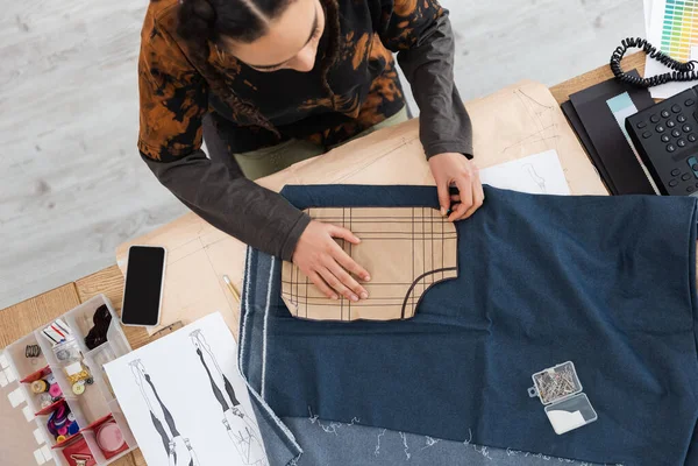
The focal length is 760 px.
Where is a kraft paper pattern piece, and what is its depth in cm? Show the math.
Position in the image: (364, 164)
Endpoints: (123, 269), (560, 112)
Size in the image = √((560 − 123)² + (269 − 112)²) = 464 px
True size ≈ 86.4 cm
Depth = focal length × true size ÷ size in the image = 760 × 86.4 ÷ 464 = 141.5 cm
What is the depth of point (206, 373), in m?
1.359
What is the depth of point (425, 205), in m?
1.347
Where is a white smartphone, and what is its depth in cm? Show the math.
Position in the image: (143, 286)
Endpoints: (139, 325), (149, 246)
Size in the image = √((149 − 139)² + (325 − 246)²) = 80 px
True size ≈ 14.6 cm
Depth = focal length × true size ÷ size in the image = 760 × 14.6 ÷ 80 = 138.7 cm
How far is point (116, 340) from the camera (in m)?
1.388
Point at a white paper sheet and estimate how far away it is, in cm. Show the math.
Position in the image: (529, 175)
Endpoints: (481, 174), (563, 175)
Size in the image = √((563 − 481)² + (175 − 174)²) = 82 px
True size ≈ 15.3 cm
Depth = focal length × true size ÷ size in the image = 760 × 15.3 ÷ 82 = 141.8 cm
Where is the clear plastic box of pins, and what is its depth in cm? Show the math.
Position in the image: (562, 397)
Endpoints: (546, 369), (579, 426)
Size in the image = √((579 − 546)² + (426 − 369)²) = 66 px
True size ≈ 10.9 cm
Depth = focal length × true size ÷ size in the image = 760 × 10.9 ÷ 66 = 125.5 cm
